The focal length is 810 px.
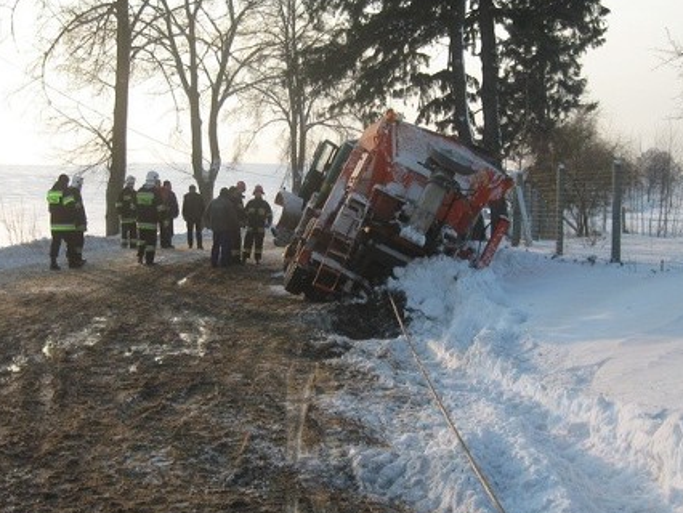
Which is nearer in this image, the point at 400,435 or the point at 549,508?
the point at 549,508

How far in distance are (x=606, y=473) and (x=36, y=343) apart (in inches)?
240

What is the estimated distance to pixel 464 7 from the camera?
16725 mm

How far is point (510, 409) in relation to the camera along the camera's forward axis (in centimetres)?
637

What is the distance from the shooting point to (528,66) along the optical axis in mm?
18780

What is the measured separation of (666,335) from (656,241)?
13.7 meters

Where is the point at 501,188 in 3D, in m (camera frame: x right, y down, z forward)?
(2.37, -1.01, 12.06)

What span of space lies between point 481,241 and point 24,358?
26.4ft

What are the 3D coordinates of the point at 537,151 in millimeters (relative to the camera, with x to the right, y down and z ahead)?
(5255, -2811, 21744)

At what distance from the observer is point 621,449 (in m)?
5.29

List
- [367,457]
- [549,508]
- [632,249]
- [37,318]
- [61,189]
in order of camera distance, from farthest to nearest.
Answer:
[632,249] > [61,189] > [37,318] > [367,457] > [549,508]

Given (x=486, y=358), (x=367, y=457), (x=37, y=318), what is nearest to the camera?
(x=367, y=457)

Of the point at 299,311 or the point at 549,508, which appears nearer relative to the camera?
the point at 549,508

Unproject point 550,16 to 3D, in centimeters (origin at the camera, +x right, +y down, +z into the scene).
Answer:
(454, -521, 1763)

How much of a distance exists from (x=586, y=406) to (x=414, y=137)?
21.9ft

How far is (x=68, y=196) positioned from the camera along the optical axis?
15.1 m

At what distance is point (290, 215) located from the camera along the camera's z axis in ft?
50.0

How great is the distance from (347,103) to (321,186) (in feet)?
19.0

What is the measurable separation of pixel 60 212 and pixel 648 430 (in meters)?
12.7

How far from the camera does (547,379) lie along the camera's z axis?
278 inches

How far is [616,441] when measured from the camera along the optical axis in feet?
17.8

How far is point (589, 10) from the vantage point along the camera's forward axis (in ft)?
57.3
